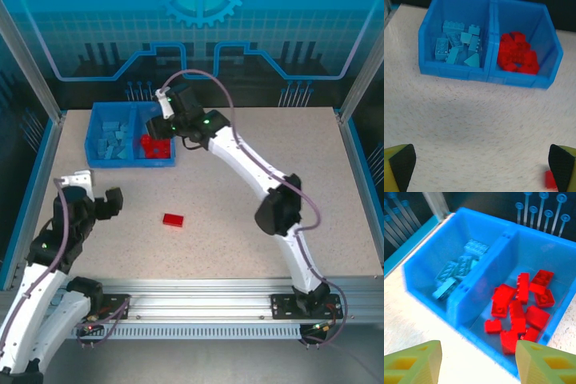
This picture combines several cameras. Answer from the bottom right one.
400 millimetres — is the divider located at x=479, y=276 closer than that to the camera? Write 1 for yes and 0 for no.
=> 1
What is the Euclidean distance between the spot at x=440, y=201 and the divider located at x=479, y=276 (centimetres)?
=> Approximately 42.6 centimetres
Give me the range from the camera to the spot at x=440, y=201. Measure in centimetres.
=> Approximately 55.5 centimetres
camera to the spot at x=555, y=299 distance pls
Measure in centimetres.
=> Approximately 33.7 centimetres
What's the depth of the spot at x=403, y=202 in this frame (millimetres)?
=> Approximately 490 millimetres
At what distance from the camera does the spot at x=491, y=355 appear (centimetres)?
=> Approximately 26.4 centimetres
